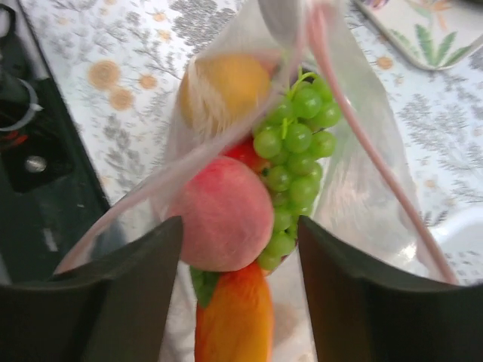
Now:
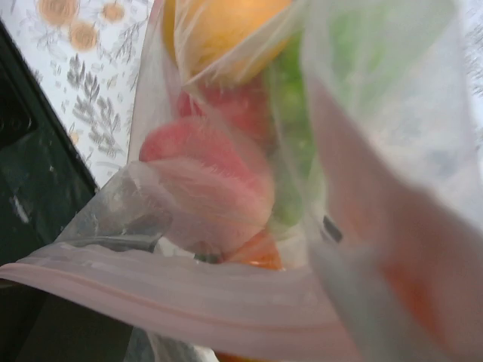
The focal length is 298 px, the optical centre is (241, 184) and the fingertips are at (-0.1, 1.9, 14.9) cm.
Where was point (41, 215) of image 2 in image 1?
[67, 245]
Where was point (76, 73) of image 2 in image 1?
[112, 129]
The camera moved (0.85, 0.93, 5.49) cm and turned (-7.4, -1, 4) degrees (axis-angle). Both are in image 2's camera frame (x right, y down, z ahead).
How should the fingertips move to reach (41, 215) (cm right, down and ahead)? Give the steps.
Match in image 1: (67, 245)
Lens distortion: small
Without the rotation = (67, 245) rotated by (7.4, 1, -4) degrees = (81, 217)
Shift in x = 81 - 41 = 40 px
Pixels from centre = 81 - 241 = -160 px
Depth = (focal length * move right - pixels from centre * move ahead) / shift = (298 * 0.85 - (-160) * 5.49) / 40 = (253.3 - (-878.4)) / 40 = 1131.7 / 40 = 28.3 cm
Right of the camera ≈ -19.4 cm
Down from the camera ≈ 3.0 cm
Offset = (right, down, depth) - fingertips = (-19.4, 3.0, 28.3) - (-0.1, 1.9, 14.9) = (-19.3, 1.1, 13.4) cm
Between the fingers? no
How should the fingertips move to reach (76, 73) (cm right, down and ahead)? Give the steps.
Match in image 1: (112, 129)
Lens distortion: small
Without the rotation = (112, 129) rotated by (7.4, 1, -4) degrees = (109, 98)
Shift in x = 109 - 76 = 33 px
Pixels from centre = 109 - 241 = -132 px
Depth = (focal length * move right - pixels from centre * move ahead) / shift = (298 * 0.85 - (-132) * 5.49) / 33 = (253.3 - (-724.68)) / 33 = 977.98 / 33 = 29.6 cm
Right of the camera ≈ -16.7 cm
Down from the camera ≈ -11.2 cm
Offset = (right, down, depth) - fingertips = (-16.7, -11.2, 29.6) - (-0.1, 1.9, 14.9) = (-16.6, -13.1, 14.7) cm
Between the fingers? no
